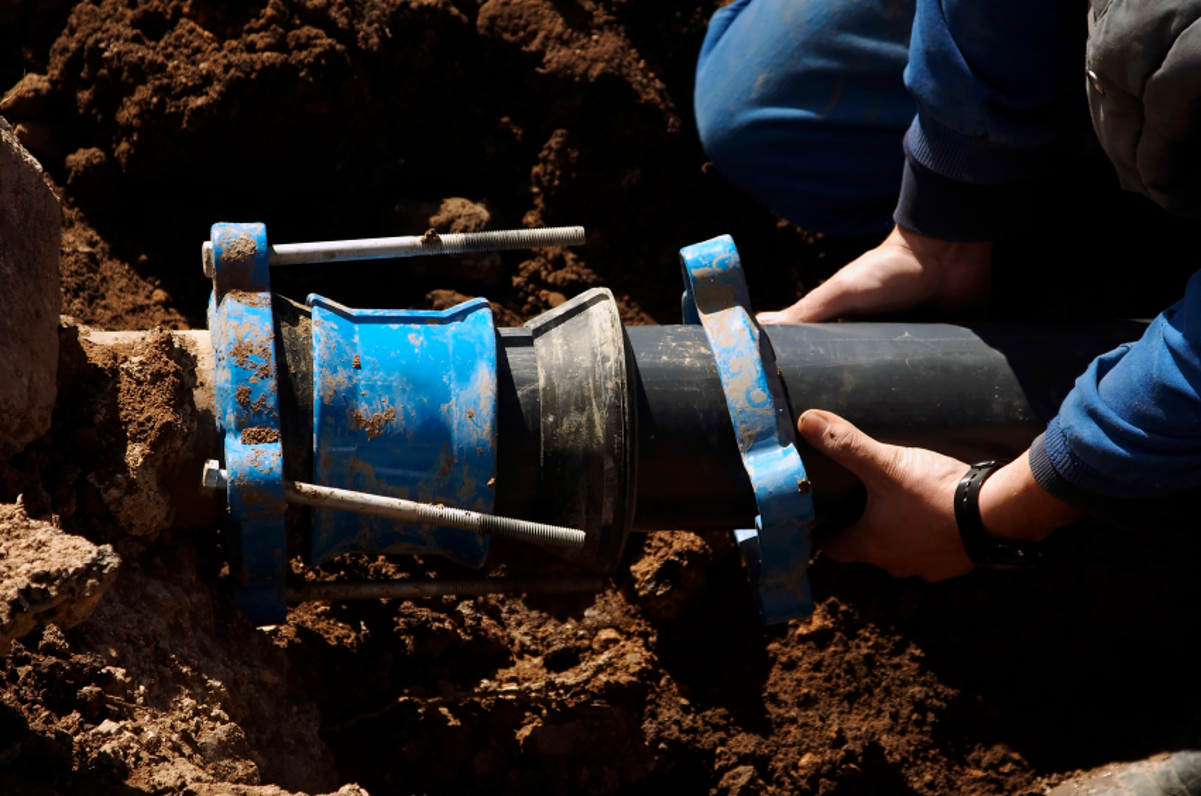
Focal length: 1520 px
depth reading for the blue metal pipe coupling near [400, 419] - 84.7cm
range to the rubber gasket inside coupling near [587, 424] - 86.4cm
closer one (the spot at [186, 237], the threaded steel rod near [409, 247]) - The threaded steel rod near [409, 247]
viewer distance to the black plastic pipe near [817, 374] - 91.9cm
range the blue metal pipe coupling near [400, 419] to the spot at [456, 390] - 3.6cm
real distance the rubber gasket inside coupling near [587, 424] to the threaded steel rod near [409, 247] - 15.3cm
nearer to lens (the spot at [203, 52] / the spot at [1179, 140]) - The spot at [1179, 140]
